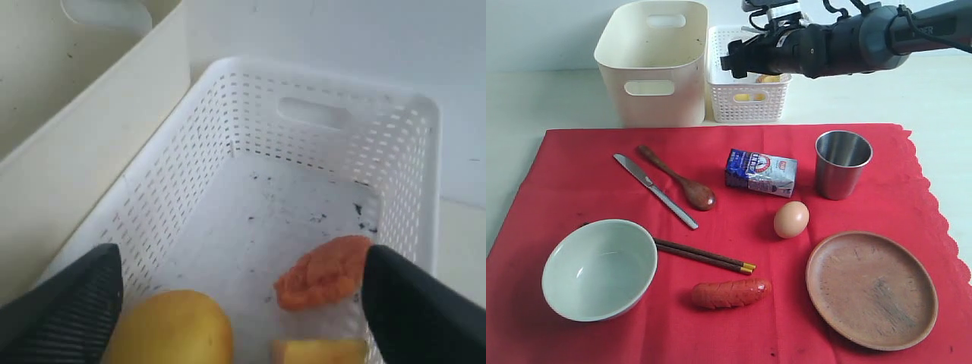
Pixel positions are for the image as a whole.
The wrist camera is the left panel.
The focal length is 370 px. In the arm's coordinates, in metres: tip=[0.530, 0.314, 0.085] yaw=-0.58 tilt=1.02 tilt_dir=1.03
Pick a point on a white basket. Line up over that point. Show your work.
White basket: at (318, 114)
Where the gripper would land: (246, 350)
Gap right in the picture ≈ 0.052 m
Gap up in the picture ≈ 0.140 m
Picture right, in the arm's axes = (cos(yaw), sin(yaw)) = (cos(-0.58), sin(-0.58)) = (0.836, -0.548)
Picture up, in the arm's axes = (-sin(yaw), cos(yaw)) = (0.548, 0.836)
Move = gap right × picture right + gap up × picture up = 0.052 × (0.836, -0.548) + 0.140 × (0.548, 0.836) = (0.120, 0.089) m
New position = tip + move = (0.530, 0.314) + (0.120, 0.089) = (0.650, 0.403) m
Distance to move = √(0.120² + 0.089²) = 0.149 m
Lined up before moving (within 0.02 m)? 0.149 ≥ 0.02, so no
